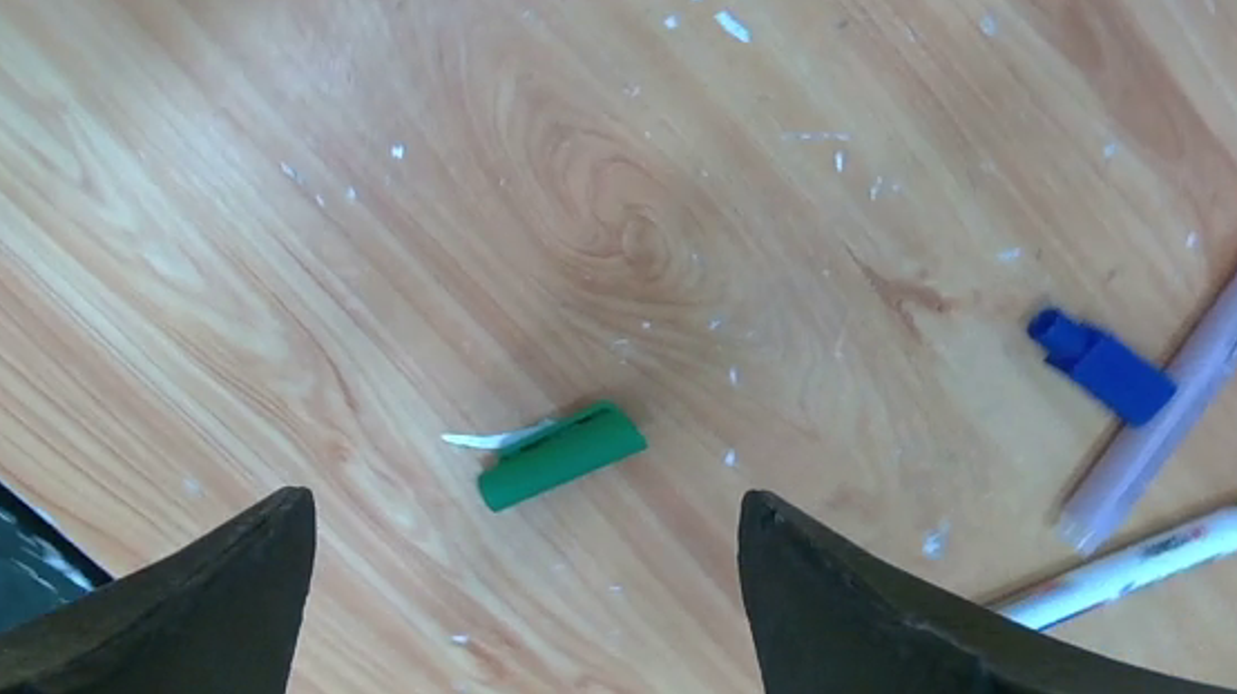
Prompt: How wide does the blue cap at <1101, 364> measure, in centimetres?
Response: approximately 1.2 centimetres

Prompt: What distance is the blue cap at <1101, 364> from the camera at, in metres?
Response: approximately 0.194 metres

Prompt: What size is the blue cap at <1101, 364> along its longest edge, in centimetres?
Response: approximately 3.5 centimetres

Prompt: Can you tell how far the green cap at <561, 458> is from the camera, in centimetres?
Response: approximately 21.0 centimetres

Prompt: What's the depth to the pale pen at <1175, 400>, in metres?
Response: approximately 0.198 metres

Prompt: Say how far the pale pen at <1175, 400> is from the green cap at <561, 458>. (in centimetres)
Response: approximately 14.2 centimetres

